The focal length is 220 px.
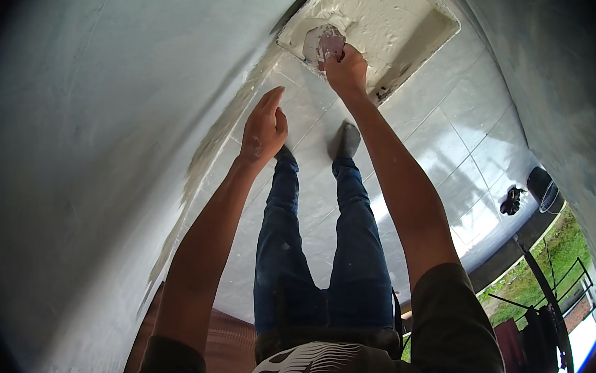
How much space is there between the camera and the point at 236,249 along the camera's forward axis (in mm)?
1481

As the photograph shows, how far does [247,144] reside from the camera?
0.367 meters

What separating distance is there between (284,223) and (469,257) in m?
1.876

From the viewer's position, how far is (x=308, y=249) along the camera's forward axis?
4.728 feet

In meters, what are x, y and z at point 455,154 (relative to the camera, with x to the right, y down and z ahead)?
(0.905, -0.182, 0.999)

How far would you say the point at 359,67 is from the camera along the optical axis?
0.314 m

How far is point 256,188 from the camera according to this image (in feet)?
3.949

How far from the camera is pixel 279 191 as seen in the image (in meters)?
0.795

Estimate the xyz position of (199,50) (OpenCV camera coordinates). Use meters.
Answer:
(-0.118, -0.162, 0.204)

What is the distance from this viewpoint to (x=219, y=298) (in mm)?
2063

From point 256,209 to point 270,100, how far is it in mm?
989

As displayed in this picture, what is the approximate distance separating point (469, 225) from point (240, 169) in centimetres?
275.1

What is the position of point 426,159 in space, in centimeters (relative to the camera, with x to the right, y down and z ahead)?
(71.3, -14.9, 104.9)

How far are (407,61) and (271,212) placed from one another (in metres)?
0.580

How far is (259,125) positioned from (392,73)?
33.0cm

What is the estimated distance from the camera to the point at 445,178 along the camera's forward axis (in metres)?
1.106

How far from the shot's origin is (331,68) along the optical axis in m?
0.323

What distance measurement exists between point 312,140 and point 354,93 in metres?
0.729
